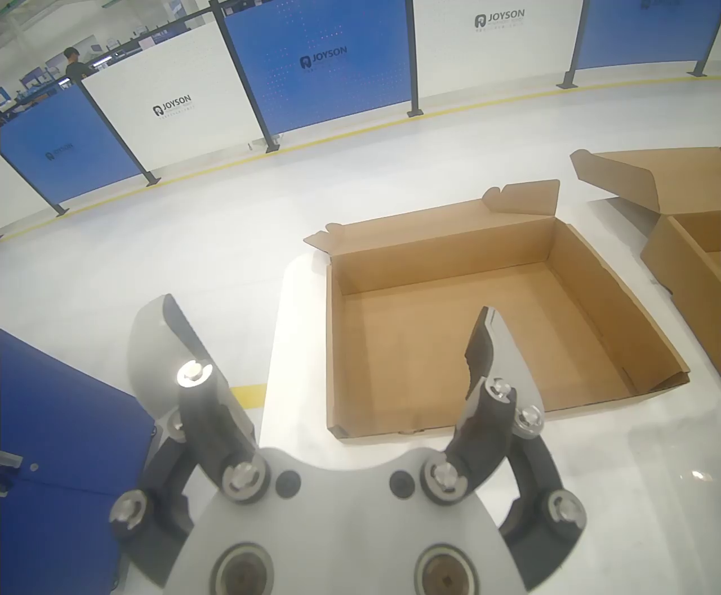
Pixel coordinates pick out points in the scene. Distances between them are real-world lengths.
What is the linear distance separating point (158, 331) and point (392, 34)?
9.851ft

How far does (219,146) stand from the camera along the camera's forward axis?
2826 mm

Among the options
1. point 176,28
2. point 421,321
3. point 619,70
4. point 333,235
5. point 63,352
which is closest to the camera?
point 421,321

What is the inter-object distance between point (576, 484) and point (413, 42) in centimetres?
302.8

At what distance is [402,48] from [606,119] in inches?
68.24

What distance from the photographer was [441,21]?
202.6 cm

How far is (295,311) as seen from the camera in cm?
41.9

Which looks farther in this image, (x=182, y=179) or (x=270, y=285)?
(x=182, y=179)

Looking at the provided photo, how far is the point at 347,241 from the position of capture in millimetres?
493

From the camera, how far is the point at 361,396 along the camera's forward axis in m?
0.315

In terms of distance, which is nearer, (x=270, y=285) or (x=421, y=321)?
(x=421, y=321)

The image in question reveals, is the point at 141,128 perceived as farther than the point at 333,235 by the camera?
Yes

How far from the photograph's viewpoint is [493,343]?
93 mm

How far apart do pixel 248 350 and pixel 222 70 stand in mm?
2546

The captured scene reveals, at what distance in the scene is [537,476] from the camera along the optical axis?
0.220 feet

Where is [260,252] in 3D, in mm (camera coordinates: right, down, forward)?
(-575, -298, 1757)

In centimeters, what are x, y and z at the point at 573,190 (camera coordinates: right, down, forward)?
(129.2, -61.7, 147.7)

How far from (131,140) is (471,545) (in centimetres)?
388.3

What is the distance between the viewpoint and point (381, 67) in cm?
229.6

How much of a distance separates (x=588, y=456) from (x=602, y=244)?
12.21 inches

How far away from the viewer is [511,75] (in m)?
2.346

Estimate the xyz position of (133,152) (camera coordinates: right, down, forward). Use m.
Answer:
(-2.340, -1.587, 2.786)

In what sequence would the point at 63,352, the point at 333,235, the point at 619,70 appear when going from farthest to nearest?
the point at 619,70
the point at 63,352
the point at 333,235
